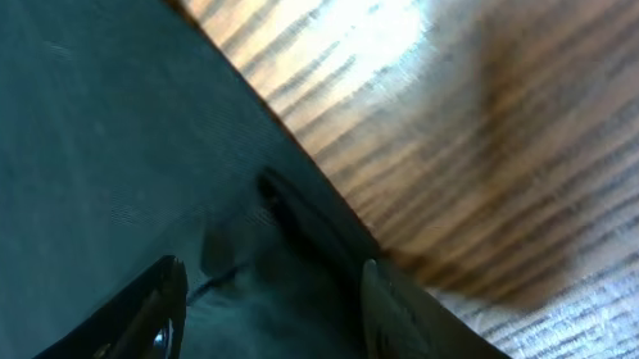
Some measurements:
Q1. Do I correct left or right to get aligned with the black cloth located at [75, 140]?
A1. left

Q2. How much more must the gripper move forward for its fingers to be level with the black cloth? I need it in mm. A rough figure will do. Write numbers in words.
A2. fifty-one millimetres

